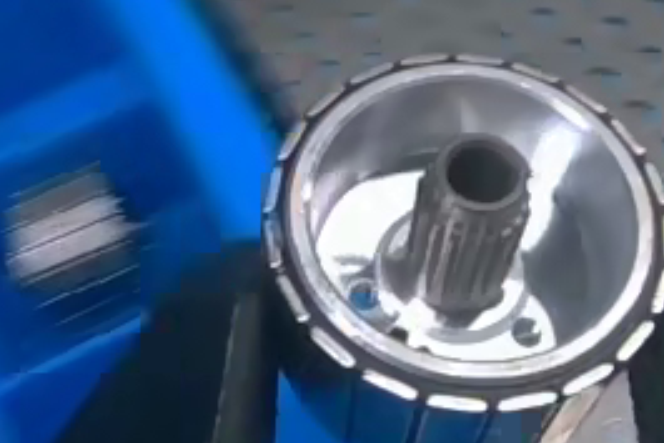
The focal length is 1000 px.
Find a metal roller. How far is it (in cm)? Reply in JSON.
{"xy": [469, 269], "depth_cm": 9.0}
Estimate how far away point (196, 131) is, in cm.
18.2
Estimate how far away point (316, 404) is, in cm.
9.8
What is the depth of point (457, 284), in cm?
9.2
